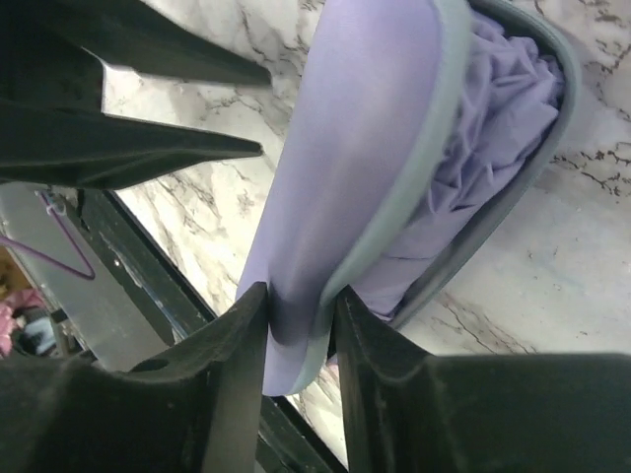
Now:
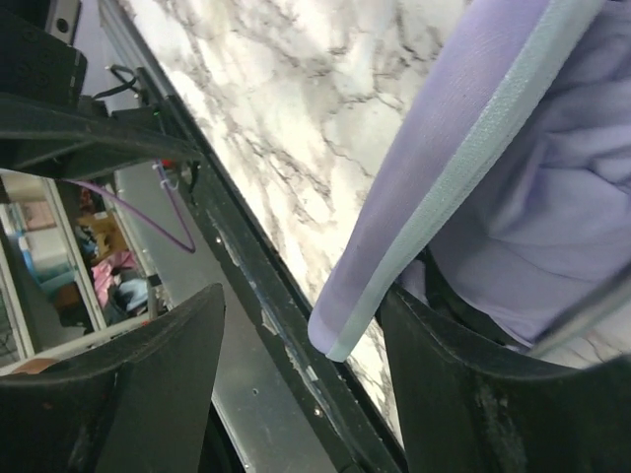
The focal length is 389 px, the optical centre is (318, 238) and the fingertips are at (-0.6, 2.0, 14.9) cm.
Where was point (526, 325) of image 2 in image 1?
[382, 302]
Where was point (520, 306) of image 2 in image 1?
[373, 288]
